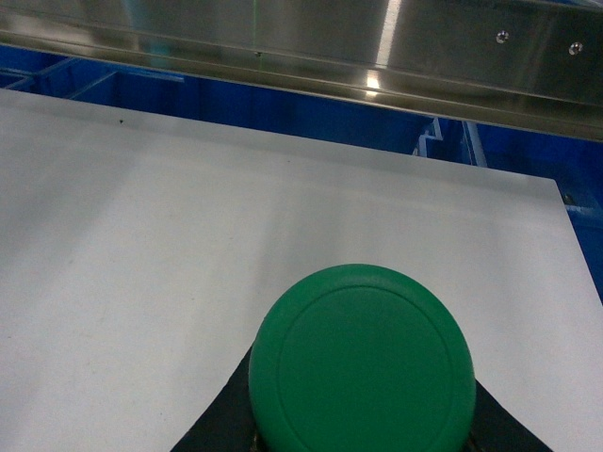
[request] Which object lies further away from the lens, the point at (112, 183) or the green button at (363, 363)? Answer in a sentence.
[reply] Of the point at (112, 183) and the green button at (363, 363), the more remote from the camera is the point at (112, 183).
